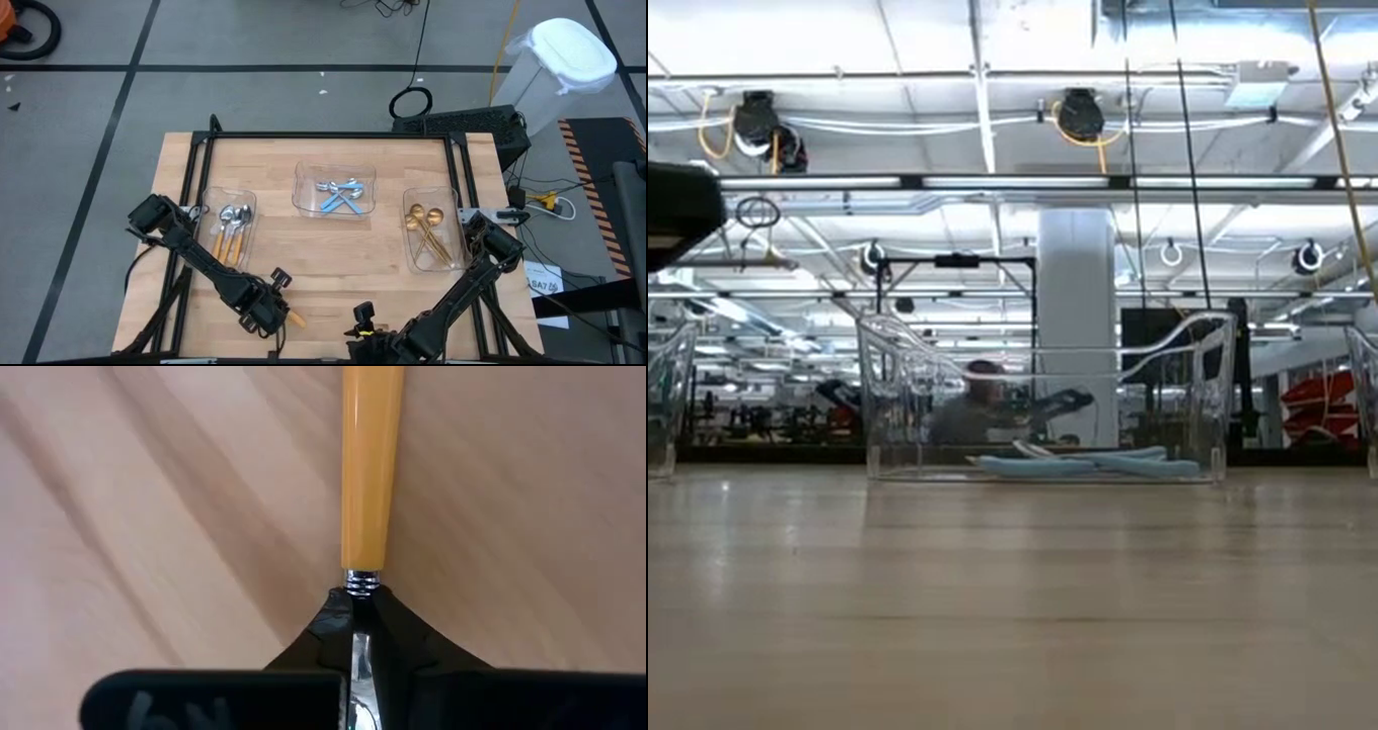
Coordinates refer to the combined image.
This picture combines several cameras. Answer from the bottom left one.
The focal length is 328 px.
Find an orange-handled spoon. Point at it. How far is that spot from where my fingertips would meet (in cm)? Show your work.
Where the fingertips would meet: pixel (355, 608), depth ≈ 11.0 cm
Orange-handled spoon: pixel (373, 467), depth ≈ 10.1 cm
Ahead = object depth - fingertip depth = 10.1 - 11.0 = -0.9 cm
Right of the fingertips ≈ 0.4 cm
Down from the fingertips ≈ -4.5 cm
Straight-line distance = sqrt(ahead^2 + right^2 + down^2) = sqrt((-0.9)^2 + 0.4^2 + (-4.5)^2) = 4.6 cm
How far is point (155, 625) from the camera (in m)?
0.14
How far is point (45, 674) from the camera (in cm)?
15.3
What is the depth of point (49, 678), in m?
0.15
